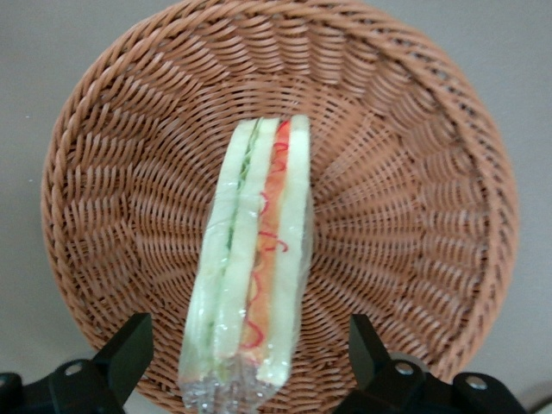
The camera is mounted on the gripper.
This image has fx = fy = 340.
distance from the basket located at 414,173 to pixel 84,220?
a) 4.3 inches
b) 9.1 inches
b
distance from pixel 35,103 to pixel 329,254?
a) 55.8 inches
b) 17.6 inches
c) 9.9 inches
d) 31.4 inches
c
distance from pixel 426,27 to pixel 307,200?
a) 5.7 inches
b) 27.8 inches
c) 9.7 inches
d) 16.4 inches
a
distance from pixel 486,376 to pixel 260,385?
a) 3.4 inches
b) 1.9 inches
a
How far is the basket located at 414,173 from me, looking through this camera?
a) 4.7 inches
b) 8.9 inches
b
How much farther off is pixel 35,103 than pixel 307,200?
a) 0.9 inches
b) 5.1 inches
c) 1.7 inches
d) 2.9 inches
d
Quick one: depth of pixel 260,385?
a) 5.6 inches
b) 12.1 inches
a
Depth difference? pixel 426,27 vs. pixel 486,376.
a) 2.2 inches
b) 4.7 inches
b
